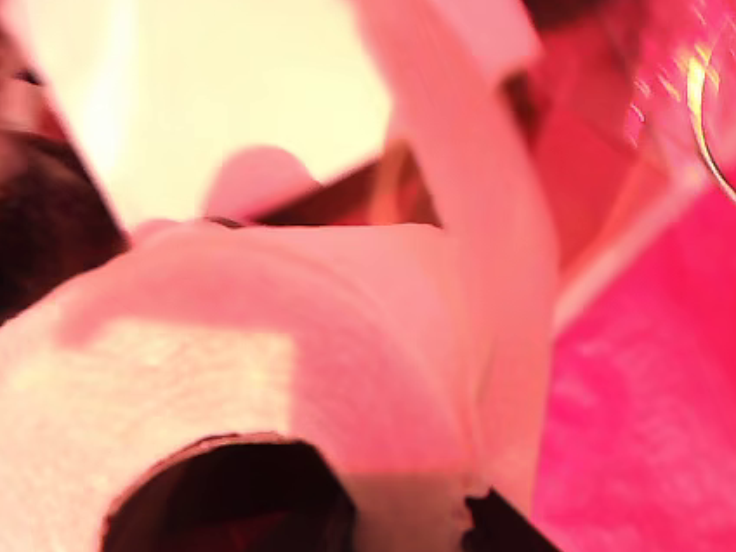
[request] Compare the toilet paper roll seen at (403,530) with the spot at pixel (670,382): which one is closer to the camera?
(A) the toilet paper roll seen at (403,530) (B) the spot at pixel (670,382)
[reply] (A)
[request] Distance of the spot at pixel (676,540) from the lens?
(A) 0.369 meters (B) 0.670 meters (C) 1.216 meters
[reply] (A)
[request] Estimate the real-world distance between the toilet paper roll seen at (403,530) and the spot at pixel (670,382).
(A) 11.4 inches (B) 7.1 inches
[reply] (A)
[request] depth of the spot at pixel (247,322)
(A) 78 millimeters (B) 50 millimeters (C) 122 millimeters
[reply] (C)
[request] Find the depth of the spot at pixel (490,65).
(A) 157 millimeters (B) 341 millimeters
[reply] (B)
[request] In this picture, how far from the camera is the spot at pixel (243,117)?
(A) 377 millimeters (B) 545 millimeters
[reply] (A)
